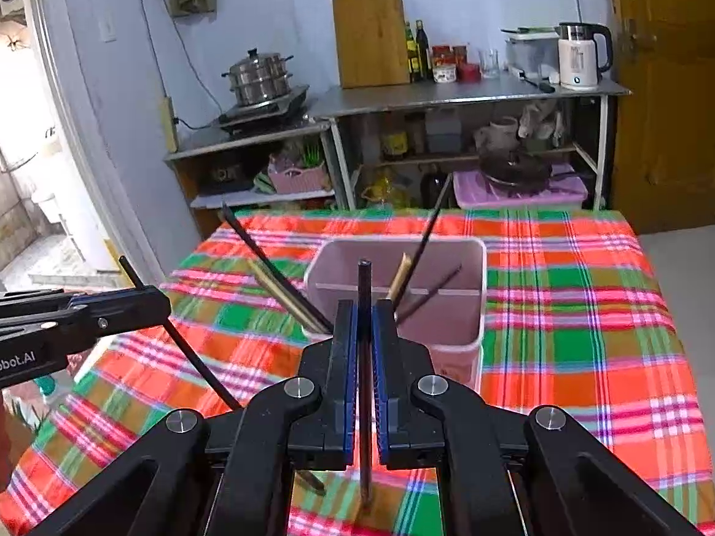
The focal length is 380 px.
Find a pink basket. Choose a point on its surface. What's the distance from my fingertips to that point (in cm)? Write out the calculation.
Where the fingertips would meet: pixel (362, 320), depth ~ 12.9 cm
Pink basket: pixel (295, 180), depth ~ 145.1 cm
Ahead = object depth - fingertip depth = 145.1 - 12.9 = 132.2 cm
Right of the fingertips ~ -24.9 cm
Down from the fingertips ~ -17.8 cm
Distance = sqrt(ahead**2 + right**2 + down**2) = sqrt(132.2**2 + (-24.9)**2 + (-17.8)**2) = 135.7 cm
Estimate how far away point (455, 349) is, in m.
0.26
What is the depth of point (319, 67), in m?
1.69
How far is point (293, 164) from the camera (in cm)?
145.9
